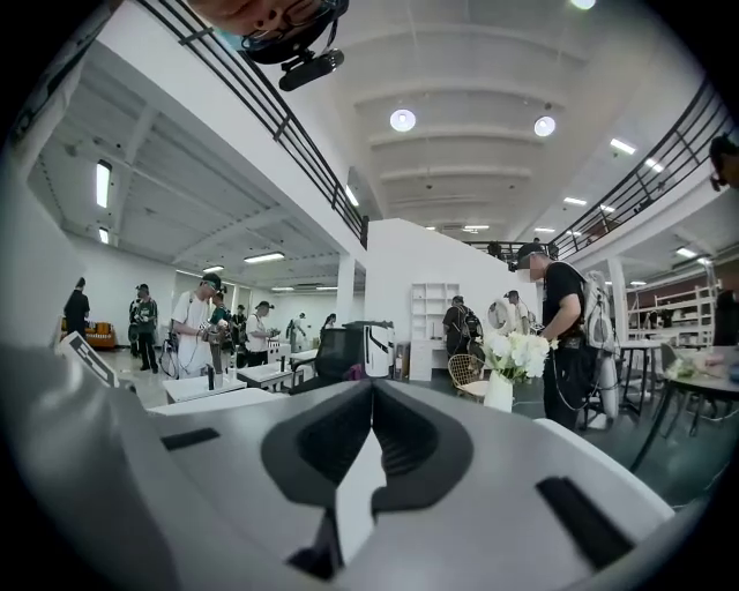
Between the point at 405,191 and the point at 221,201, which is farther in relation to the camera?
the point at 405,191

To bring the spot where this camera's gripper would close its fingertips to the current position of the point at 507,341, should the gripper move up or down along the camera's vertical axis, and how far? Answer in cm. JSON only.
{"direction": "down", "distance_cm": 5.1}

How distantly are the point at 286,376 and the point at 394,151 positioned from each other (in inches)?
273.95

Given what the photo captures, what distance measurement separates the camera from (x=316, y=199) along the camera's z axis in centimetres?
240.2

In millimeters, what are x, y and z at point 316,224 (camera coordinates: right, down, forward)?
(-810, -1060, 2405)

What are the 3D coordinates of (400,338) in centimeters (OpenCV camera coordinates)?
(63.9, 96.7, 386.5)

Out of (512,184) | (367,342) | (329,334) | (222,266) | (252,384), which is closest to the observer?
(252,384)

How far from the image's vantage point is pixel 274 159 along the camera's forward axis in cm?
148.8

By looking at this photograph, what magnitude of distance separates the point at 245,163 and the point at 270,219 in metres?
1.235

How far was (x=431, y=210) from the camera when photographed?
777.2 cm

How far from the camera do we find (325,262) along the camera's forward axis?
440.9 centimetres

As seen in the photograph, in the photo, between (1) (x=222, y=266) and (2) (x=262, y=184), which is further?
(1) (x=222, y=266)

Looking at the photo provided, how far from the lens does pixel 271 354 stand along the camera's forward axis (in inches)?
173.37

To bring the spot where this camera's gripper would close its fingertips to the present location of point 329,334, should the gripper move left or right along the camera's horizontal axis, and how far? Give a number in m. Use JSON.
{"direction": "left", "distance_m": 0.483}

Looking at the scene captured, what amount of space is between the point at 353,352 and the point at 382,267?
2.942 meters

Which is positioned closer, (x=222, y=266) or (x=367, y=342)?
(x=367, y=342)

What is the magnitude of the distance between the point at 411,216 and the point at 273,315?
8.420 metres

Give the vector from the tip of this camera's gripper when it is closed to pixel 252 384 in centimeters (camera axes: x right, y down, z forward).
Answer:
(-114.4, 80.3, 127.5)

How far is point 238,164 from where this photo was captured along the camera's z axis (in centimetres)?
116.9

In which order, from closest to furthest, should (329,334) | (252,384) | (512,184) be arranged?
(252,384)
(329,334)
(512,184)

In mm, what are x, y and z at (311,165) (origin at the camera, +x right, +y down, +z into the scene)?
(-971, -2092, 2327)

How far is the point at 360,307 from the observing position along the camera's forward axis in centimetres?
662.2

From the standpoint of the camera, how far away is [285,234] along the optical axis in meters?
3.237

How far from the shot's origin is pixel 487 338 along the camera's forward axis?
378mm

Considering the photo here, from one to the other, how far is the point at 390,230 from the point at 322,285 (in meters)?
3.651

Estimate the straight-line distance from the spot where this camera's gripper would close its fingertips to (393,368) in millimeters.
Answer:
3482

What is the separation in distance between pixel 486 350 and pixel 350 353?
5.146 ft
